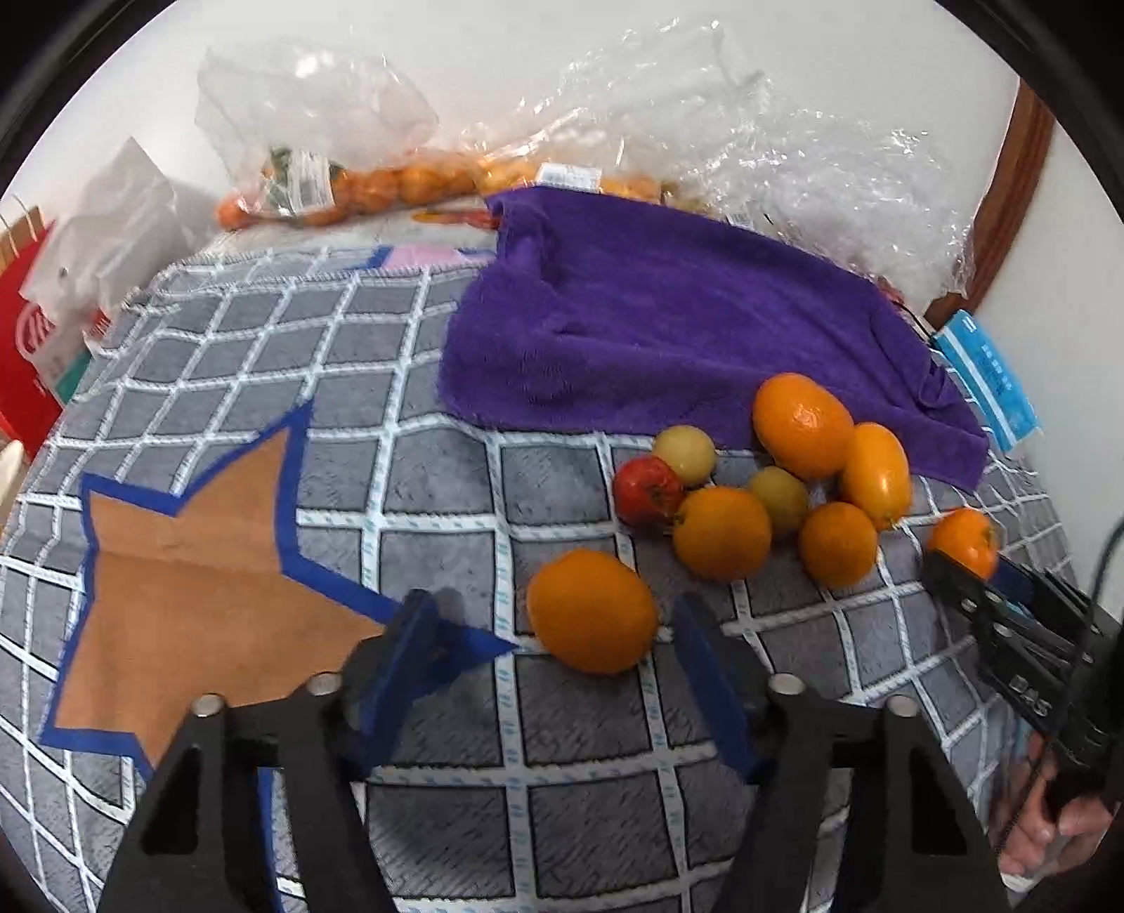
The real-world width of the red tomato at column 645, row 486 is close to 0.9 in.
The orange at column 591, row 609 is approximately 1.4 in in width.
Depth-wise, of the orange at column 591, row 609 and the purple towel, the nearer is the orange.
